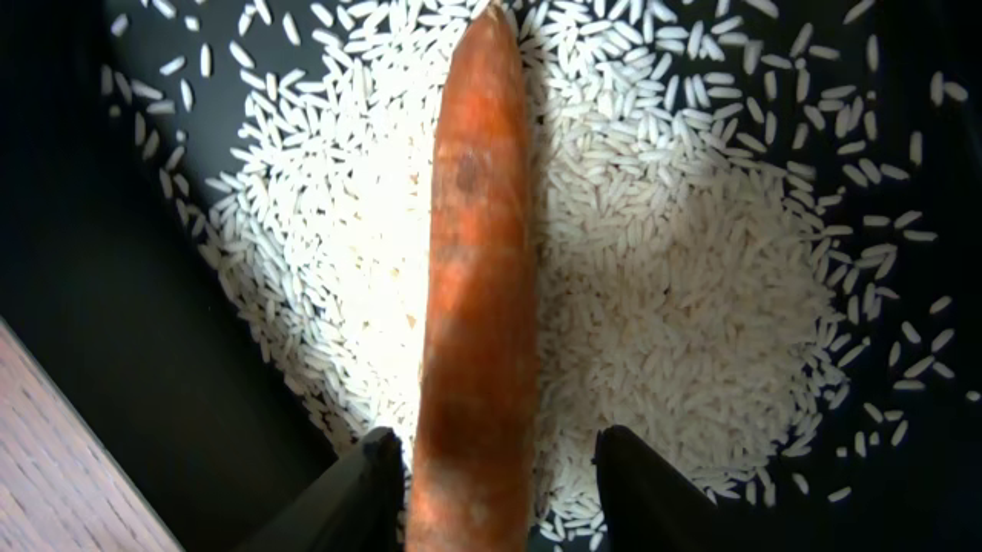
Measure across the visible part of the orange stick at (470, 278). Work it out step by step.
Physical size ≈ 2.1 cm
Endpoints: (430, 275), (532, 283)
Size in pixels = √((532 - 430)² + (283 - 275)²) = 102 px
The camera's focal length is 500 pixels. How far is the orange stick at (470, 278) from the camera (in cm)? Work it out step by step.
Distance = focal length × physical size / size in pixels = 500 × 2.1 / 102 = 10.3 cm
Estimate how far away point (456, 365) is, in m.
0.097
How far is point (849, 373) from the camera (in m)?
0.118
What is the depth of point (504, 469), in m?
0.101
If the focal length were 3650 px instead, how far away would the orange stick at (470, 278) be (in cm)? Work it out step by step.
Distance = focal length × physical size / size in pixels = 3650 × 2.1 / 102 = 75.1 cm
